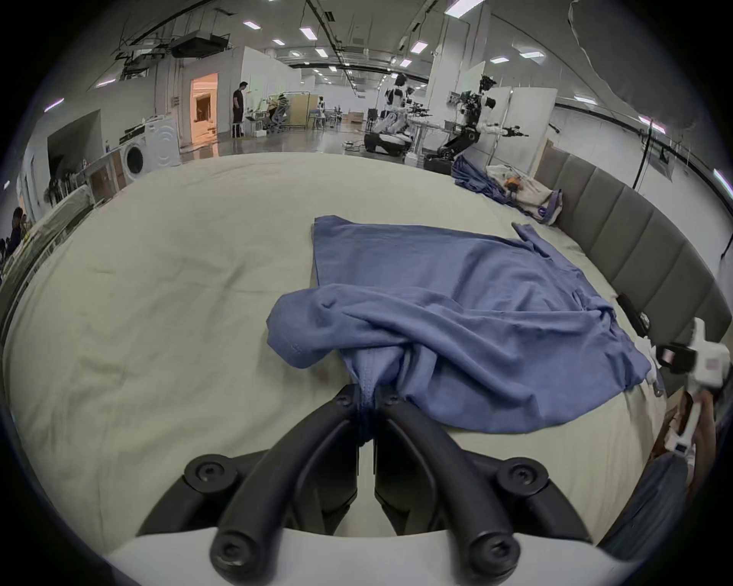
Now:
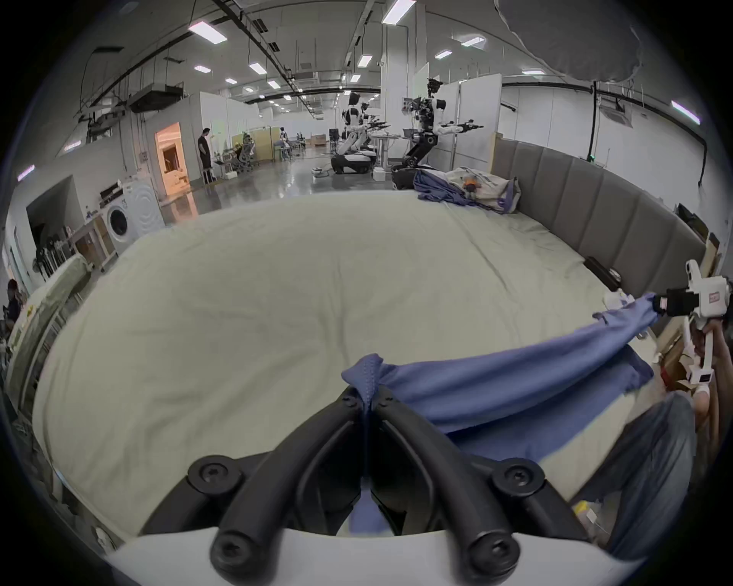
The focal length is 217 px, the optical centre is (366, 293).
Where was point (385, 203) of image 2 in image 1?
[419, 178]
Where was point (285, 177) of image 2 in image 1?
[315, 145]
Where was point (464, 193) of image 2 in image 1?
[504, 192]
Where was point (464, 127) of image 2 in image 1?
[509, 131]
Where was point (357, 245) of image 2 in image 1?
[380, 209]
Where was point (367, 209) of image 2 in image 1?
[397, 179]
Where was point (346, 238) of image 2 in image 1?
[368, 199]
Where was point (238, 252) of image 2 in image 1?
[234, 193]
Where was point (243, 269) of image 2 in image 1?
[231, 211]
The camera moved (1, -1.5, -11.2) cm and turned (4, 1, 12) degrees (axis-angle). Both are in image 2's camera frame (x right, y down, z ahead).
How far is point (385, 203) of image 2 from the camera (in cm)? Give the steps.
Match in image 1: (419, 178)
Lens distortion: too large to triangulate
Estimated depth ≈ 78.1 cm
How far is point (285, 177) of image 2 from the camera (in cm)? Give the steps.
Match in image 1: (315, 145)
Lens distortion: too large to triangulate
Estimated depth ≈ 381.8 cm
